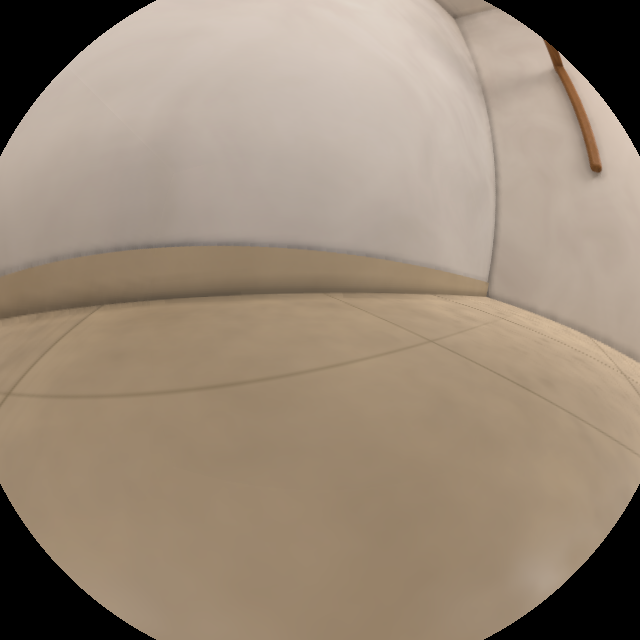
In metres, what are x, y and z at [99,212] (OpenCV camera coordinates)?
(-0.338, -0.165, 0.176)

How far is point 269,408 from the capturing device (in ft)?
0.341

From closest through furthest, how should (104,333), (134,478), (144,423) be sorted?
(134,478)
(144,423)
(104,333)

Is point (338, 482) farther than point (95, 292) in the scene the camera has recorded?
No

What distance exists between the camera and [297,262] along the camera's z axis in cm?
37.0

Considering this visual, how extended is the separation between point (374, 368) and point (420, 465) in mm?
88

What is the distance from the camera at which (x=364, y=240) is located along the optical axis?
43.8 centimetres

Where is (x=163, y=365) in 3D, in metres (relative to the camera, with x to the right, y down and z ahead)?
(-0.109, 0.032, 0.121)

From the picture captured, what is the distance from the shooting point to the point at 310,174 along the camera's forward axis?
0.333m

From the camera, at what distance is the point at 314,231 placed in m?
0.377

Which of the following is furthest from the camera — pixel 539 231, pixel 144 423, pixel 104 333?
pixel 539 231

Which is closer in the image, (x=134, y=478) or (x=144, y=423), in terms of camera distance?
(x=134, y=478)

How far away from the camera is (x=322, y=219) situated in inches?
14.80

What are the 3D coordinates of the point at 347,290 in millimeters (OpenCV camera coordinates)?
(57, -61, 445)

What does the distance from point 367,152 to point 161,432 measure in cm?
54.2

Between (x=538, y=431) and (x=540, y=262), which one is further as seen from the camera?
(x=540, y=262)

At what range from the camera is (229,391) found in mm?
112

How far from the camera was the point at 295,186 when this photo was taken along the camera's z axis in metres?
0.329

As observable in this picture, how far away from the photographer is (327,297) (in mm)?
382

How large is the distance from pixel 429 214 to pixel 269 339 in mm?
589

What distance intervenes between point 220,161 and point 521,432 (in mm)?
461

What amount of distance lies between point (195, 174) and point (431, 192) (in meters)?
0.599

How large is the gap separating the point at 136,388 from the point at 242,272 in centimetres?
26.4
